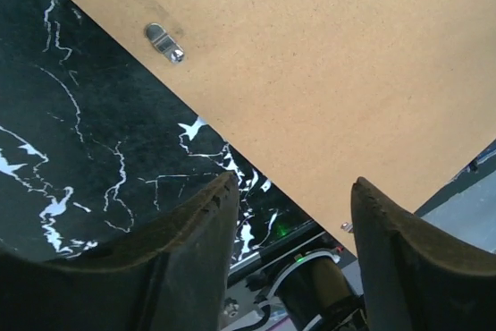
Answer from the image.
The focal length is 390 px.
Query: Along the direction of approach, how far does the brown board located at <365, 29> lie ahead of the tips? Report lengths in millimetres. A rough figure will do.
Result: 114 mm in the pointing direction.
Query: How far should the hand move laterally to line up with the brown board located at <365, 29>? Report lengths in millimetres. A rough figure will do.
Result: 42 mm to the right, more or less.
